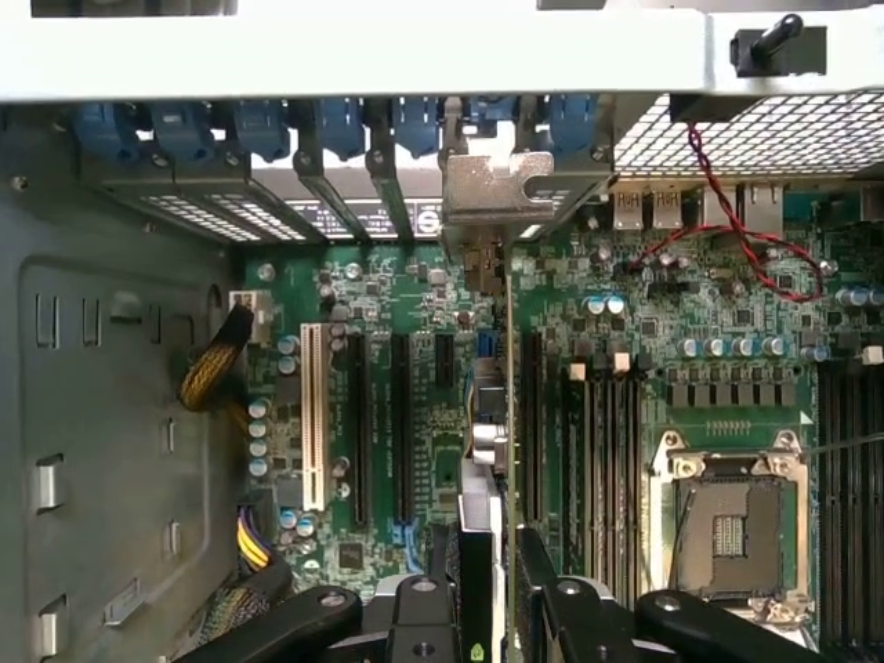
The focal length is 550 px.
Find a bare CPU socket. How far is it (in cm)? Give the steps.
Location: (728, 518)
Endpoints: (651, 525), (810, 523)
Size in the image = sqrt((810 - 651)**2 + (525 - 523)**2) = 159 px
Actual size ~ 7.8 cm
Distance = focal length * actual size / size in the image = 550 * 7.8 / 159 = 27.0 cm
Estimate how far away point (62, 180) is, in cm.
14.6
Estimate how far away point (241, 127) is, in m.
0.138
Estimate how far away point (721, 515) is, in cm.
25.9
